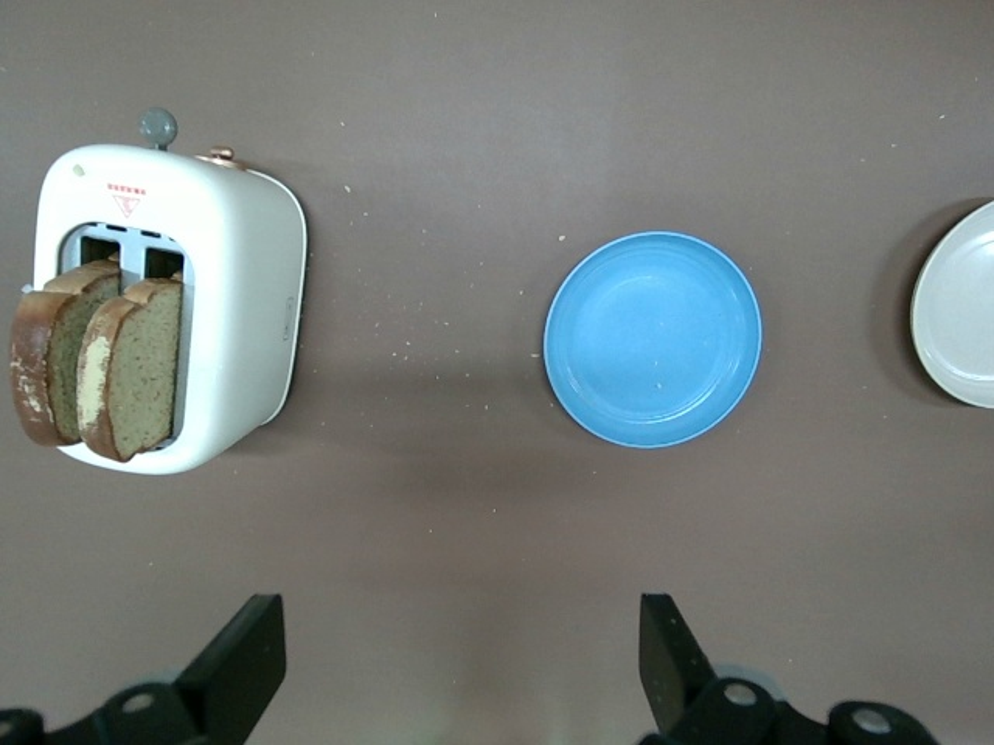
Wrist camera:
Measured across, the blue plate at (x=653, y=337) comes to 200 millimeters.
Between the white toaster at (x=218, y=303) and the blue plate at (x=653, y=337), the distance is 368 millimeters.
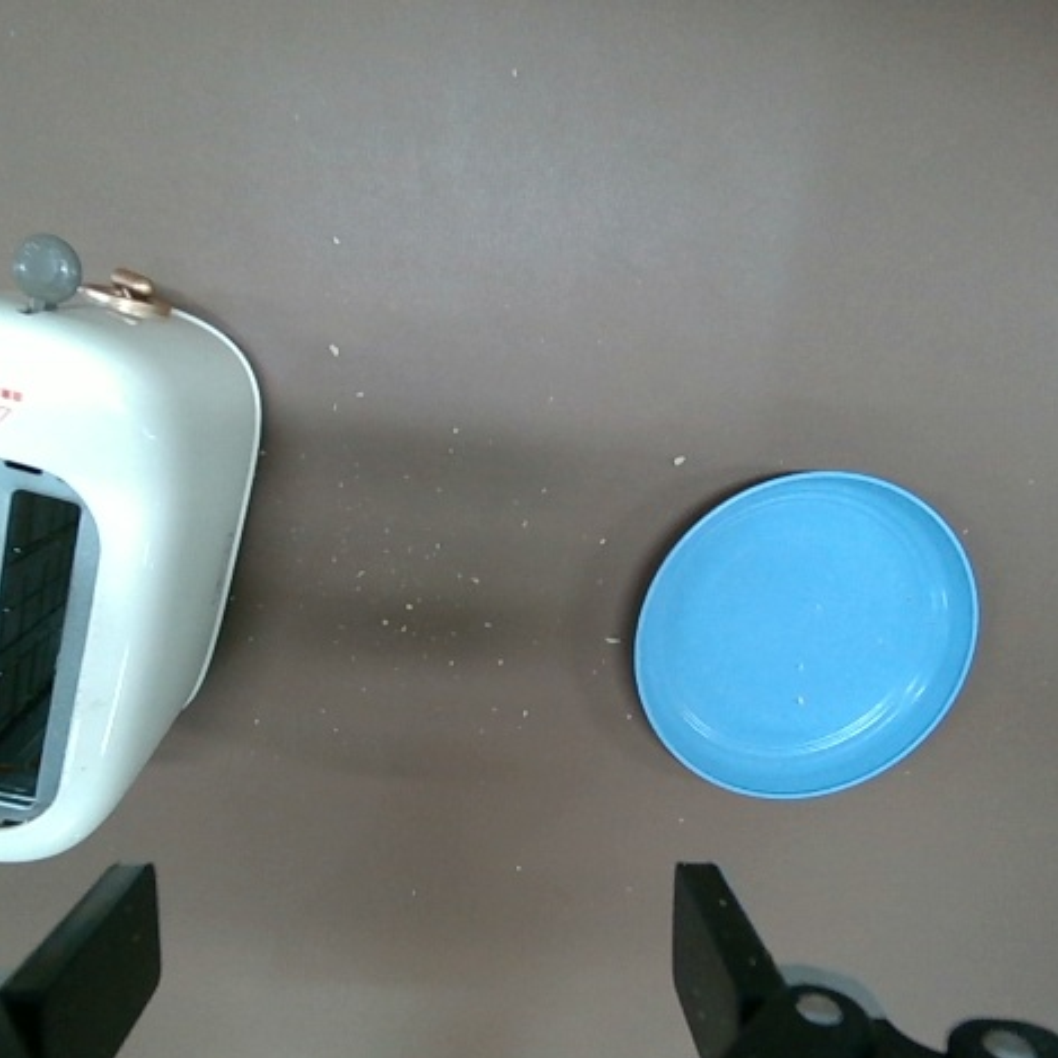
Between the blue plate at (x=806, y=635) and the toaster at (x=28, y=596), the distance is 410 millimeters.
